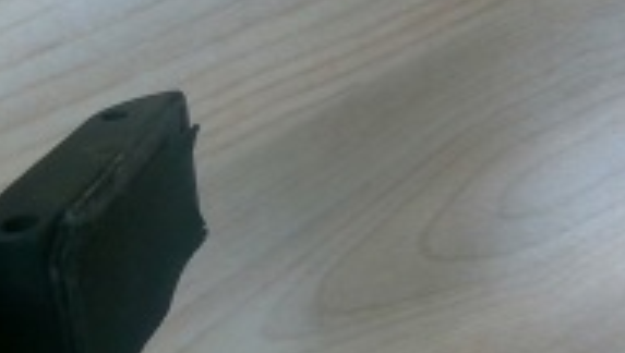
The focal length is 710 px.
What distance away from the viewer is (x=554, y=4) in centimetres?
16.5

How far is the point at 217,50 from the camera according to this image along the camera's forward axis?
0.18 metres

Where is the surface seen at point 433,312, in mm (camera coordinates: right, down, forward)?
(31, 34, 178)

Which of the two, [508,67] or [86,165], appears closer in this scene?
[86,165]

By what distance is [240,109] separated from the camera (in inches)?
6.98

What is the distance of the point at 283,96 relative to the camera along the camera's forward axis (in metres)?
0.18

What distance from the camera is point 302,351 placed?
0.599 ft

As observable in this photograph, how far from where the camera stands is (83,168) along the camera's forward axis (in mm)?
89

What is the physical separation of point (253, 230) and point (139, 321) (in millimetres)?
88

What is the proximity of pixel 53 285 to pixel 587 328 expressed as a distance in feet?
0.46

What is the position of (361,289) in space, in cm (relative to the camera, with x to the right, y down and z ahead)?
(1.3, 2.8, 17.9)

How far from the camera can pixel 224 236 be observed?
182 millimetres

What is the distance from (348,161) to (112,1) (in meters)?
0.07

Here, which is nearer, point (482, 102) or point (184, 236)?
point (184, 236)

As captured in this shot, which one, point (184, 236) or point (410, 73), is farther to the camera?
point (410, 73)

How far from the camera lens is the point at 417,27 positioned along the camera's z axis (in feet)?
0.56

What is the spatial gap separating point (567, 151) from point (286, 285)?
0.08 metres

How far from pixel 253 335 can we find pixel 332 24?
0.08m

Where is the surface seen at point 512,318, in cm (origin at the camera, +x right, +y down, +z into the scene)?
(5.1, 3.6, 17.5)

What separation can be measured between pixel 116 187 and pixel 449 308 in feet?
0.36

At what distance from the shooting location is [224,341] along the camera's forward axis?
185mm
